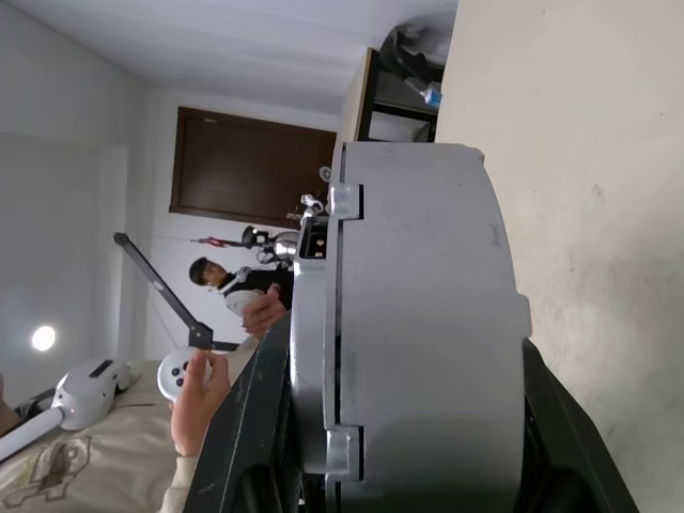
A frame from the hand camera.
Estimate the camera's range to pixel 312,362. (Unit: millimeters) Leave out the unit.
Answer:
65
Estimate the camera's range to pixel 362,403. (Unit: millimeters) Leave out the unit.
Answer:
60
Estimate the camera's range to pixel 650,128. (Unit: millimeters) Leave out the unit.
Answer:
225
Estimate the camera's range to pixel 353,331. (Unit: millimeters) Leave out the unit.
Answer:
63
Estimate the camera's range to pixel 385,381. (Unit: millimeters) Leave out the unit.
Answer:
61
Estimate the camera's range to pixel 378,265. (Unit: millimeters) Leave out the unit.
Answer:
66
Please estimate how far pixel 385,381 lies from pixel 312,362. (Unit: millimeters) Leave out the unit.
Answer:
12
